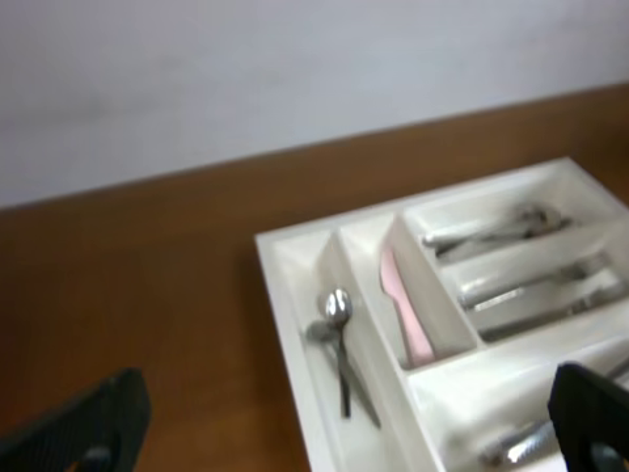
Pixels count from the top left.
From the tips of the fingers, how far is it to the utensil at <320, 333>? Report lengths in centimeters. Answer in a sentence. The distance from the fingertips to the utensil at <320, 333> is 36.8 centimetres.
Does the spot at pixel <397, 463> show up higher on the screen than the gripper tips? No.
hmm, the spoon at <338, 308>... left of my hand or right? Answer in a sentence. The lateral correction needed for the spoon at <338, 308> is to the left.
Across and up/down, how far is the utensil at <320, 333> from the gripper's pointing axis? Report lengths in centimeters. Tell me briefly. Shift 3.5 centimetres left and 22.1 centimetres down.
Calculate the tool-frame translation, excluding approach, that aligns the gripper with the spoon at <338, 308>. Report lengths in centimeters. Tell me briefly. Move the gripper 1.6 centimetres left and 19.9 centimetres down.
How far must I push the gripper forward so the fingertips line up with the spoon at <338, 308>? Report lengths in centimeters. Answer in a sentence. The approach depth from the fingertips to the spoon at <338, 308> is about 30.7 centimetres.
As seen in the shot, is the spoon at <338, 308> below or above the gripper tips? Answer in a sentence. In the shot, the spoon at <338, 308> is above the gripper tips.
